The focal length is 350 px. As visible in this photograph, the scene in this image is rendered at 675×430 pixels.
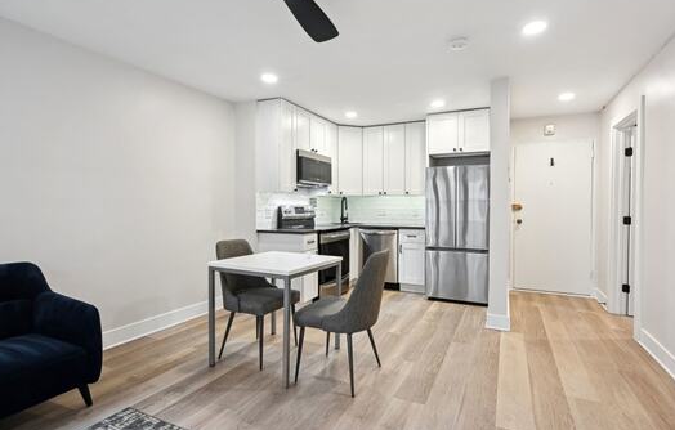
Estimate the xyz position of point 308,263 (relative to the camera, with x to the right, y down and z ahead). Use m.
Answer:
(-0.21, 0.36, 2.61)

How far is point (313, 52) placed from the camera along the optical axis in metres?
2.81

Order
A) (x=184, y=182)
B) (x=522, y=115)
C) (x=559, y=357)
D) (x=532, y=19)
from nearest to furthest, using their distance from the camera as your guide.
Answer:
(x=532, y=19), (x=559, y=357), (x=184, y=182), (x=522, y=115)

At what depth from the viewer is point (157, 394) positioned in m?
2.31

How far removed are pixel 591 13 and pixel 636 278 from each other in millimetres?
2302

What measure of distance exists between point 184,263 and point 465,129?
3.70m

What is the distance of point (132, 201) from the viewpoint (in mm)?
3264

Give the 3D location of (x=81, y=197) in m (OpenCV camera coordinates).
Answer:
(-2.04, -0.14, 2.91)

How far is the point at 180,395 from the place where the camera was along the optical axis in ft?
7.50

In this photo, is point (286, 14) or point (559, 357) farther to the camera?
point (559, 357)

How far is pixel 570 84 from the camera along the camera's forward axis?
336 centimetres

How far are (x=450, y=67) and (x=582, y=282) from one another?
344cm

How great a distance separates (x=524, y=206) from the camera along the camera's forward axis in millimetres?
4681

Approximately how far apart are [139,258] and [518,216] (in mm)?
4615

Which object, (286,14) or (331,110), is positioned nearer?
(286,14)

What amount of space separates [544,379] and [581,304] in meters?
2.31

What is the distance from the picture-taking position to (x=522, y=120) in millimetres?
4723

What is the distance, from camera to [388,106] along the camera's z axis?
432cm

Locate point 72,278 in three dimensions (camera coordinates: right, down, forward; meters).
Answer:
(-2.06, 0.50, 2.86)

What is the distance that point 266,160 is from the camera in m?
4.19

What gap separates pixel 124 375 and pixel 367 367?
1743 mm

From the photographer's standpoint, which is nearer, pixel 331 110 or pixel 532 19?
pixel 532 19

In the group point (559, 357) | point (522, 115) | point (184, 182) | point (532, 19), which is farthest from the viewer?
point (522, 115)
